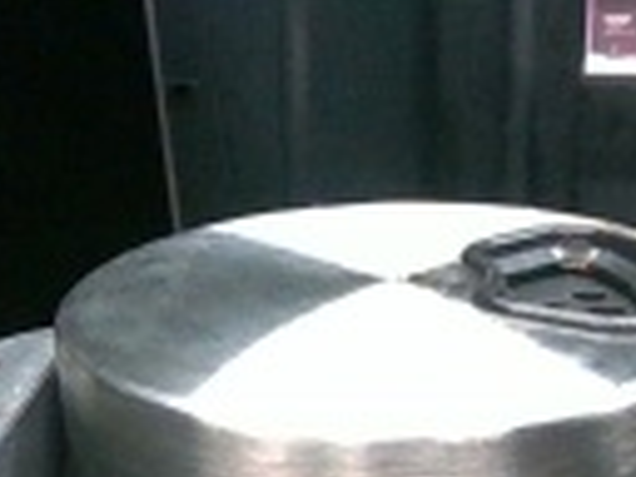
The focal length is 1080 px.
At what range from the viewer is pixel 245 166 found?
1574mm

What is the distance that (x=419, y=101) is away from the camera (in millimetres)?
2032

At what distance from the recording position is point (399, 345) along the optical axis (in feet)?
0.279

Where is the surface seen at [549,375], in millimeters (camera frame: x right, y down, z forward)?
(17, 10, 80)

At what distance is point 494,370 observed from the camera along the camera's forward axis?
0.265ft

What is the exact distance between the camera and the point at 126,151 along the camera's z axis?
1.250 m

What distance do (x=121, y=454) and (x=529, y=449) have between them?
30 millimetres

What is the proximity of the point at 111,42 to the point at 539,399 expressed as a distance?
1193 millimetres

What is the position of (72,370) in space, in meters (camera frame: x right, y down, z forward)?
(-0.020, 0.011, 0.087)

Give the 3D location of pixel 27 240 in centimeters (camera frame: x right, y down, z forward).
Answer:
(-35.7, 0.4, 132.5)

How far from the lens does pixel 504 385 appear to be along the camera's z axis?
0.079 metres

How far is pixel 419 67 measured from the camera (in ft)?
6.606

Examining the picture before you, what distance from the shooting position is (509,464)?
0.073m

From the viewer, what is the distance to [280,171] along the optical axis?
5.105 ft

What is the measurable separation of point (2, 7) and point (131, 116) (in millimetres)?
198

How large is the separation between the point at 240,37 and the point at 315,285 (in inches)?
57.60
